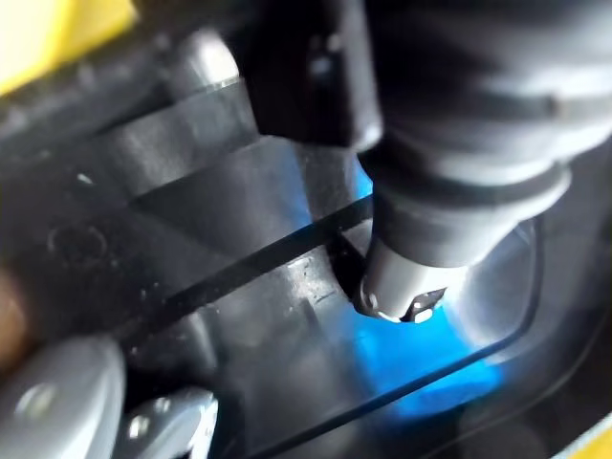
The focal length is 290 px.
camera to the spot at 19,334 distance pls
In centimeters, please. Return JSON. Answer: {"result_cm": 9.2}
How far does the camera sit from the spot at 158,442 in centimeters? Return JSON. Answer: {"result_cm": 9.1}
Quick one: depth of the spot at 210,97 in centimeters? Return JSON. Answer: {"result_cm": 8.1}
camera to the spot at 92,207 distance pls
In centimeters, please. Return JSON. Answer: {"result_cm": 9.0}
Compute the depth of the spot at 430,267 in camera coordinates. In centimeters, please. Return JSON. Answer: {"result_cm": 7.8}
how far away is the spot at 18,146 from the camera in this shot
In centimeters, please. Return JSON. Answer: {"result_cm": 7.4}
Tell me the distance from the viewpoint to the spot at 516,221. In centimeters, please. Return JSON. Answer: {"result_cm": 6.1}
